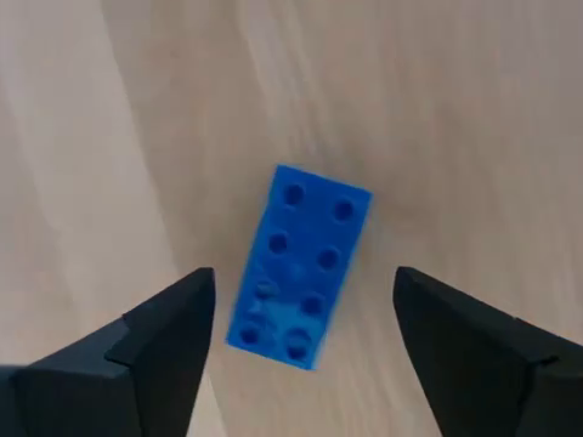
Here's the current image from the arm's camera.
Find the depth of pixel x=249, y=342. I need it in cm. About 14 cm.
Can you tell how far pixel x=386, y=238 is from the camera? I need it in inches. About 6 in.
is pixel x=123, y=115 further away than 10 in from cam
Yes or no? No.
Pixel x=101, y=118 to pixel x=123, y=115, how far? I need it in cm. About 1 cm.
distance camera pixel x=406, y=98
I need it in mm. About 143 mm.
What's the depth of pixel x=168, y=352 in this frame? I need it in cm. About 7 cm.
